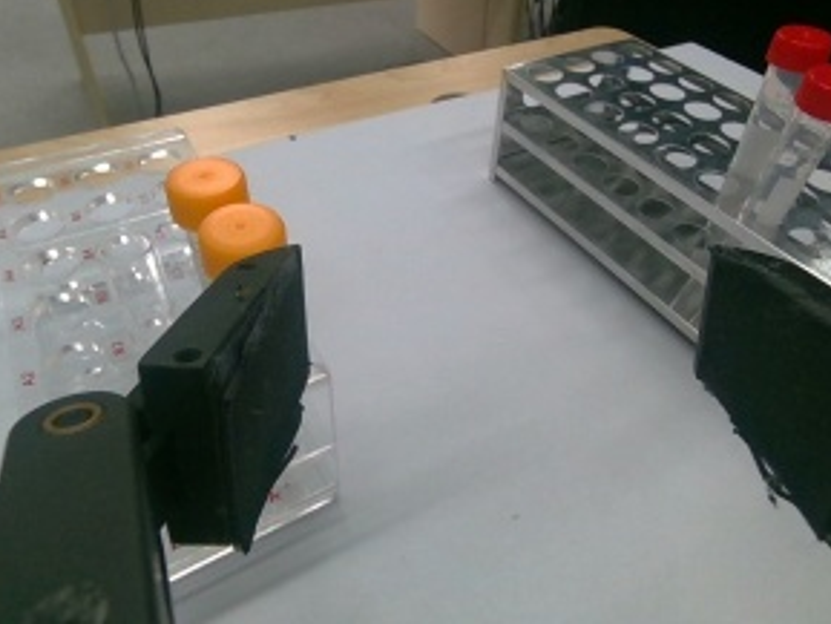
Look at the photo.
Operator: Is the x-value of the red cap located at (800, 41) larger than that of the orange cap located at (205, 182) in the image?
Robot: yes
Operator: Which way could the red cap located at (800, 41) slide in the image and risk hitting the orange cap located at (205, 182), right or left?
Robot: left
